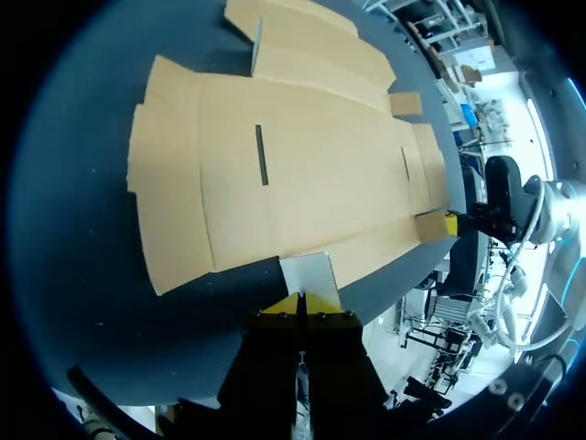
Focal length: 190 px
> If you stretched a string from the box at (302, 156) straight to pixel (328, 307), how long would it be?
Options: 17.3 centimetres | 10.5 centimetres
10.5 centimetres
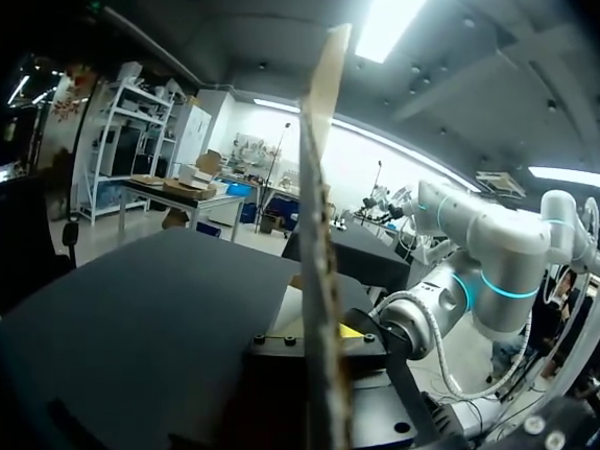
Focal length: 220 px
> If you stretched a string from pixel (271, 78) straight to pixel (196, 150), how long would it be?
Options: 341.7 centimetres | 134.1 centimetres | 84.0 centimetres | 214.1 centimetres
214.1 centimetres
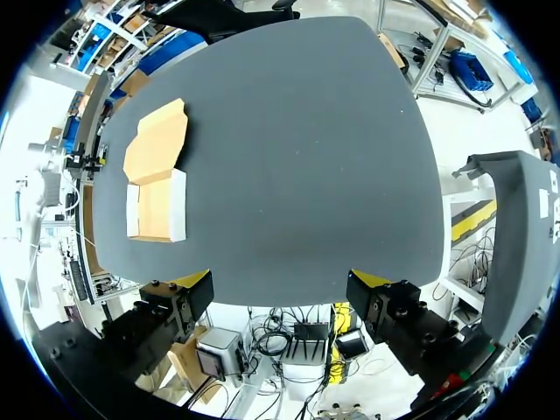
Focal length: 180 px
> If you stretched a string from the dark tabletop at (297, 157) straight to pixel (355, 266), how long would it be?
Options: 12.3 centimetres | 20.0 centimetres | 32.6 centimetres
20.0 centimetres
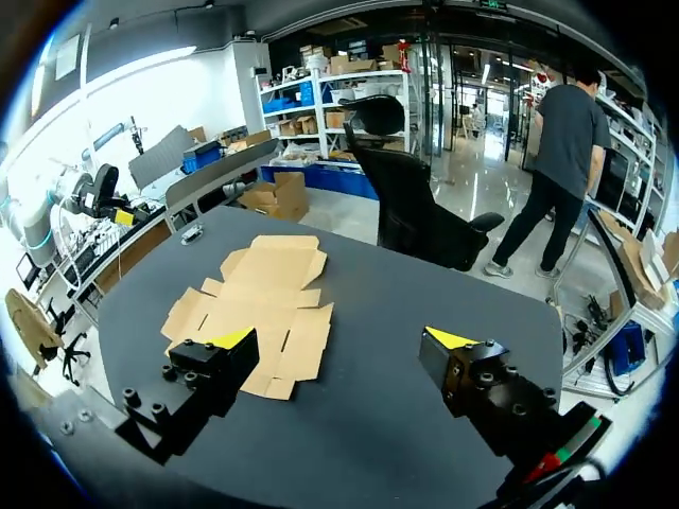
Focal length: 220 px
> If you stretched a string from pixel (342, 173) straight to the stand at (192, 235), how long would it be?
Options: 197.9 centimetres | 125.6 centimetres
197.9 centimetres
